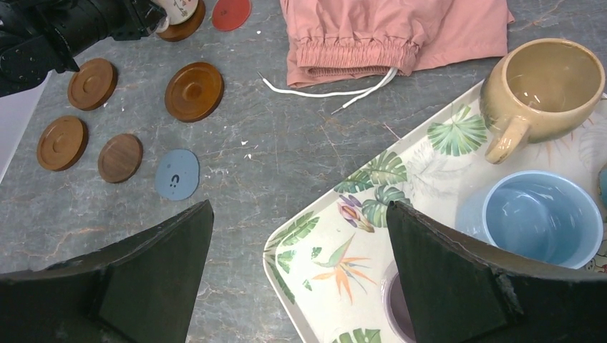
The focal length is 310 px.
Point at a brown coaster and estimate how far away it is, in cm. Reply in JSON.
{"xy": [64, 138], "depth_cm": 57.5}
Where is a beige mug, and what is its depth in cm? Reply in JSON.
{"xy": [542, 87], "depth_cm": 35.4}
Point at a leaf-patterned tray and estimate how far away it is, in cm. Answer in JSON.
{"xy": [327, 254], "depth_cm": 39.4}
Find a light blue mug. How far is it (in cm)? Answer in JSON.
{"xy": [532, 214], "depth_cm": 33.8}
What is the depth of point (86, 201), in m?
0.531
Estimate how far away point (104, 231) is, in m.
0.504
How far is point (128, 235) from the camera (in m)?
0.491
